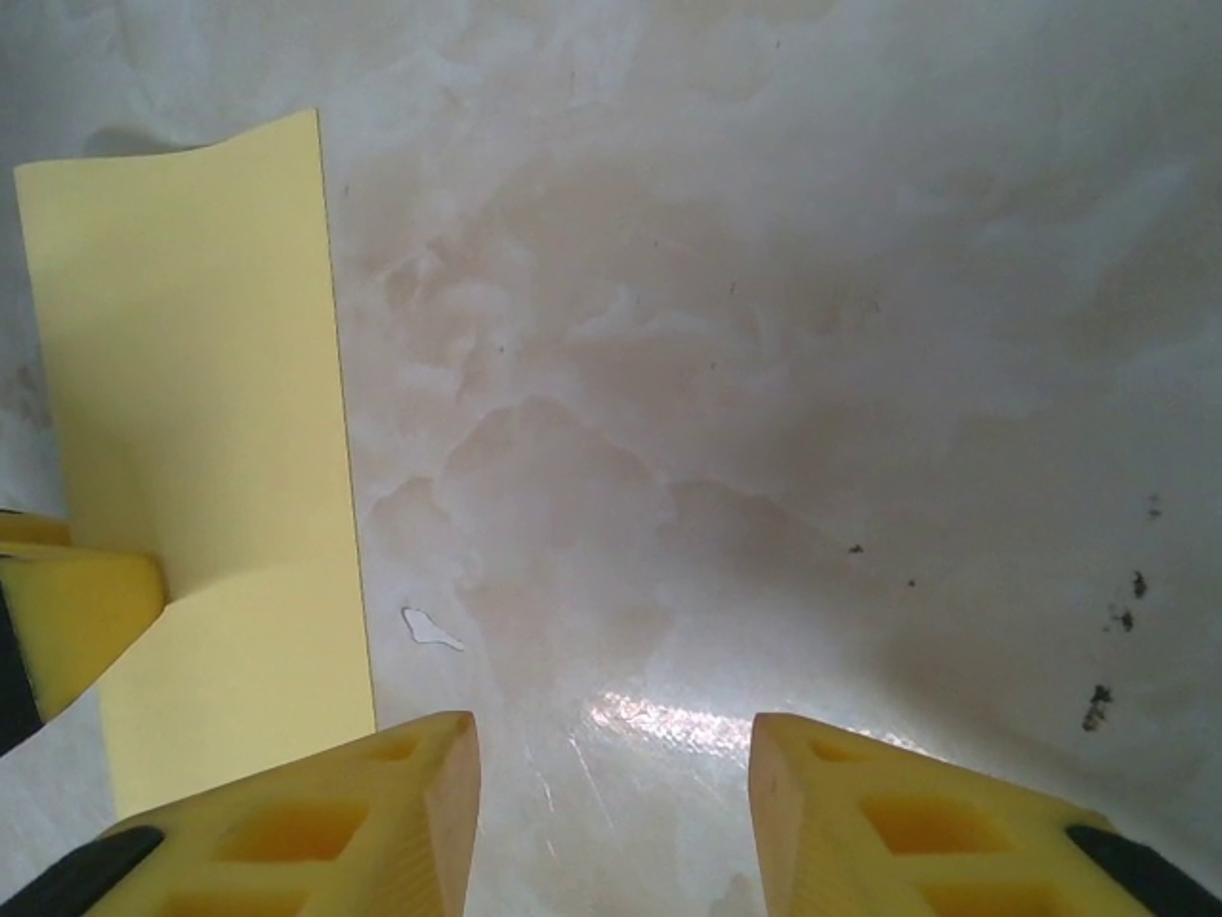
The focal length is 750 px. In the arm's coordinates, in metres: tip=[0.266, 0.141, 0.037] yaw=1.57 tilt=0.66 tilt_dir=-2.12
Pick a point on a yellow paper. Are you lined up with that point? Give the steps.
Yellow paper: pixel (180, 266)
Going straight down, the gripper lands at: (716, 673)
Gap right in the picture ≈ -0.140 m
Gap up in the picture ≈ 0.072 m
Picture right, in the arm's axes = (cos(yaw), sin(yaw)) = (cos(1.57), sin(1.57)) = (0.001, 1.000)
Picture up, in the arm's axes = (-sin(yaw), cos(yaw)) = (-1.000, 0.001)
Move = gap right * picture right + gap up * picture up = -0.140 * (0.001, 1.000) + 0.072 * (-1.000, 0.001) = (-0.072, -0.140) m
Target = tip + move = (0.266, 0.141) + (-0.072, -0.140) = (0.194, 0.001) m
Length of the move = sqrt((-0.072)^2 + (-0.140)^2) = 0.157 m
Lined up (within 0.02 m)? 0.157 >= 0.02, so no
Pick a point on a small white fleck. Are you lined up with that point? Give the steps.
Small white fleck: pixel (422, 625)
Going straight down, the gripper lands at: (716, 673)
Gap right in the picture ≈ -0.063 m
Gap up in the picture ≈ -0.004 m
Picture right, in the arm's axes = (cos(yaw), sin(yaw)) = (cos(1.57), sin(1.57)) = (0.001, 1.000)
Picture up, in the arm's axes = (-sin(yaw), cos(yaw)) = (-1.000, 0.001)
Move = gap right * picture right + gap up * picture up = -0.063 * (0.001, 1.000) + (-0.004) * (-1.000, 0.001) = (0.004, -0.063) m
Target = tip + move = (0.266, 0.141) + (0.004, -0.063) = (0.270, 0.078) m
Length of the move = sqrt(0.004^2 + (-0.063)^2) = 0.063 m
Lined up (within 0.02 m)? 0.063 >= 0.02, so no
